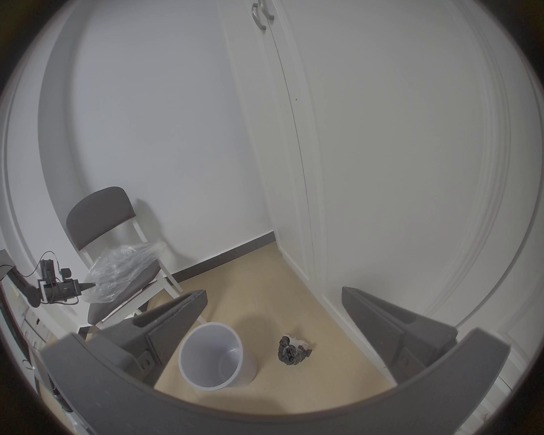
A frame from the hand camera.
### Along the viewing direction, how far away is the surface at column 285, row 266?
The distance between the lens and the surface at column 285, row 266 is 0.902 m.

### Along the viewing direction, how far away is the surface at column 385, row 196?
The distance between the lens and the surface at column 385, row 196 is 0.177 m.

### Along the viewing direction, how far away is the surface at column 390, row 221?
The distance between the lens and the surface at column 390, row 221 is 0.183 m.

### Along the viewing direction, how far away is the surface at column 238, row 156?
The distance between the lens and the surface at column 238, row 156 is 0.825 m.

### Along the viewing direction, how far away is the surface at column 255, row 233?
The distance between the lens and the surface at column 255, row 233 is 1.060 m.

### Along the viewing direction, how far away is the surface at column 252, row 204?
The distance between the lens and the surface at column 252, row 204 is 0.973 m.

